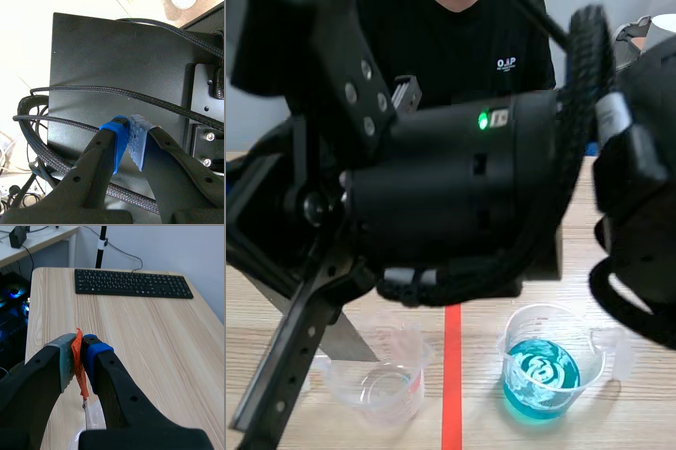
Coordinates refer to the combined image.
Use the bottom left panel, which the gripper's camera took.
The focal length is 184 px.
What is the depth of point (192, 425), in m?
0.370
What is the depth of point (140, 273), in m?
0.656
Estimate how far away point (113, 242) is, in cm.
81.7
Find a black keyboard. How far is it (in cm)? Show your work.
Position in the image: (132, 283)
Endpoints: (74, 281), (188, 286)
Apparent span = √((188 - 74)² + (286 - 281)²) = 114 px
True span ≈ 40.6 cm
Distance from the camera = focal length × true span / apparent span = 184 × 40.6 / 114 = 65.5 cm
